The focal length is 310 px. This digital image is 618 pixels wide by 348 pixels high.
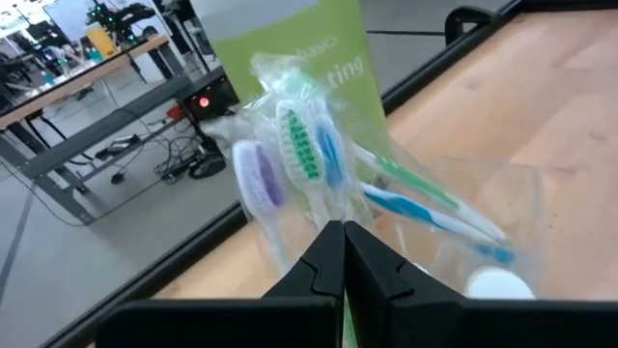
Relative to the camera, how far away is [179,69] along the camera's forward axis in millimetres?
2423

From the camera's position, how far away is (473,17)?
0.478 m

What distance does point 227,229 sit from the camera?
0.327m

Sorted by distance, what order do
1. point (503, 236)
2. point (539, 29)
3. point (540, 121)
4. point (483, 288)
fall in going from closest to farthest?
point (483, 288) → point (503, 236) → point (540, 121) → point (539, 29)

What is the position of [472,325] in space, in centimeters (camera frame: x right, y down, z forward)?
(1.8, 1.7, 3.5)

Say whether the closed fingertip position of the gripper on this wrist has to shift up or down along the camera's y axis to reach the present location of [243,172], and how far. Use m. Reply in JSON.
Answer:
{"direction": "up", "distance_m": 0.021}

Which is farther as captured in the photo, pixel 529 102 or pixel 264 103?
pixel 529 102

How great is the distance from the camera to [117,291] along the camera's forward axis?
29.9cm

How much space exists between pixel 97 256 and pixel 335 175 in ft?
7.667

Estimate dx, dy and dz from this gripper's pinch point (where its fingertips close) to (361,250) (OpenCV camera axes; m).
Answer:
(0.003, 0.000, -0.029)

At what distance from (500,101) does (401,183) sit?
0.816 feet

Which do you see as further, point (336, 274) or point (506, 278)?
point (506, 278)

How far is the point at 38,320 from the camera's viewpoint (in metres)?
1.682

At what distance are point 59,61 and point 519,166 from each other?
2959 mm

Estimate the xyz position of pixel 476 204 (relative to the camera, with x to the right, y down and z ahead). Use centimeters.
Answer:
(13.6, 2.3, 25.7)

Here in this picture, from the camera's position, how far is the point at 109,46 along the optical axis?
208.6cm

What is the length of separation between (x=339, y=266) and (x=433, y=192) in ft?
0.409

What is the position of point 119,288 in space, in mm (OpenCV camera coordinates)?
(-187, 108, 301)

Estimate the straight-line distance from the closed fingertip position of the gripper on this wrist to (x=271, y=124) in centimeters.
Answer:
4.8

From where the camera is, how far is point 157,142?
2844 mm

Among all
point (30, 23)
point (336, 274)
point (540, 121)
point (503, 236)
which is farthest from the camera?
point (30, 23)

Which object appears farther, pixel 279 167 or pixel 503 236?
pixel 503 236

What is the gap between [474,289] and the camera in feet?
0.380

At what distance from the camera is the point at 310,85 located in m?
0.134

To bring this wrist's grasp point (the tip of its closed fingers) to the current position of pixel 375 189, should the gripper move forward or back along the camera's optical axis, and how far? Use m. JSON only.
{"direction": "forward", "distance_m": 0.050}

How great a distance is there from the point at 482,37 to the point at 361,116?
35.8cm

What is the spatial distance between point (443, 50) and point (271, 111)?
411 mm
